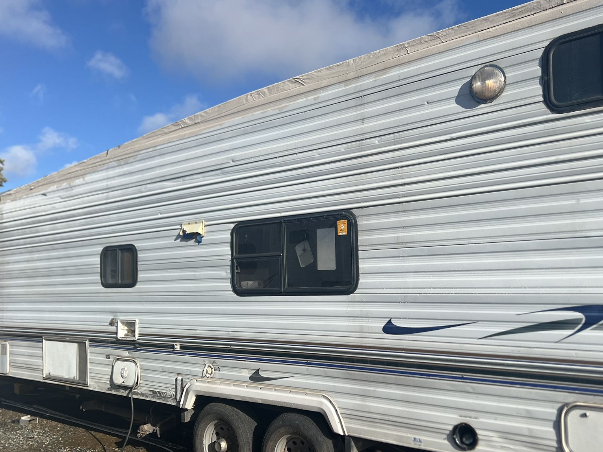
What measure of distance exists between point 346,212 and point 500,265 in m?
1.34

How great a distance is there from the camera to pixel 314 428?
4421 mm

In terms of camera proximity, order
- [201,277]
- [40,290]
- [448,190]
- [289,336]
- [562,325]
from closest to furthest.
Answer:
[562,325] < [448,190] < [289,336] < [201,277] < [40,290]

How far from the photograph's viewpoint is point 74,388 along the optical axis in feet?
23.4

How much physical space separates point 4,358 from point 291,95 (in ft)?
19.9

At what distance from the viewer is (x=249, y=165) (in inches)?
204

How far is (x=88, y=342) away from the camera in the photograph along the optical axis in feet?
21.9

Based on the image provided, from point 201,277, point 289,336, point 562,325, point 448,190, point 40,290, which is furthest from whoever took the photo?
point 40,290

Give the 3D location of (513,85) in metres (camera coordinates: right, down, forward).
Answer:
(1.43, -0.95, 3.62)

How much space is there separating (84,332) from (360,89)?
15.0ft

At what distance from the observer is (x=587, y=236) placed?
3.19m

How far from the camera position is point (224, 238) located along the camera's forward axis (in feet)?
17.4

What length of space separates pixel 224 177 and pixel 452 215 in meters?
2.47

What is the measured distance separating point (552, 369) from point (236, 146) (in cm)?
343

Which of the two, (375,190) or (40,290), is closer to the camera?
(375,190)

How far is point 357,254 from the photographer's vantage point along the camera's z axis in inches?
168

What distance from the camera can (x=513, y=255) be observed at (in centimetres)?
346

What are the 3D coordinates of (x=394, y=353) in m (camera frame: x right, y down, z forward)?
(0.68, 0.94, 3.94)

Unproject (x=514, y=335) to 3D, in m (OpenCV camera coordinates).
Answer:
(1.36, 0.70, 3.39)

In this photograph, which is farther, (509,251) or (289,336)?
(289,336)

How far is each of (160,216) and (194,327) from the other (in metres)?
1.31

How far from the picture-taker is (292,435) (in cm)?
461

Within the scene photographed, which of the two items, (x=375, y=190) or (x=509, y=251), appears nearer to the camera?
(x=509, y=251)
